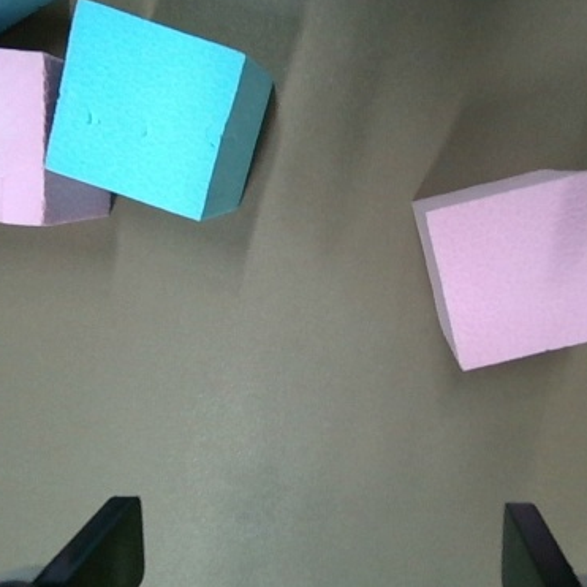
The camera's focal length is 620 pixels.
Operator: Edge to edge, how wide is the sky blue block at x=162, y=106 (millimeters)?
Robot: 75 mm
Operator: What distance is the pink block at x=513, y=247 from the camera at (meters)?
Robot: 0.21 m
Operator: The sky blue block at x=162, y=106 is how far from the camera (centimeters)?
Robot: 21 cm
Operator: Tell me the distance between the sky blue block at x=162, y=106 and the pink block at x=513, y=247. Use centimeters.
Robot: 13 cm
